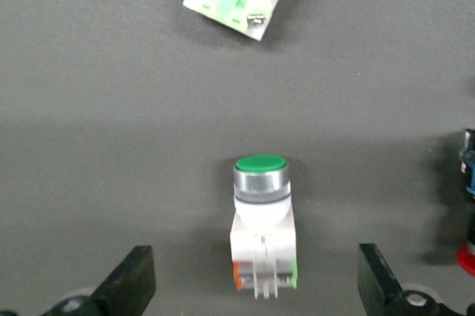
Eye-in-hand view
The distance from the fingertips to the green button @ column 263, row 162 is 5.0 centimetres.
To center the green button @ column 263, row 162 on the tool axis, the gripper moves 0.2 centimetres to the right and 4.8 centimetres up.
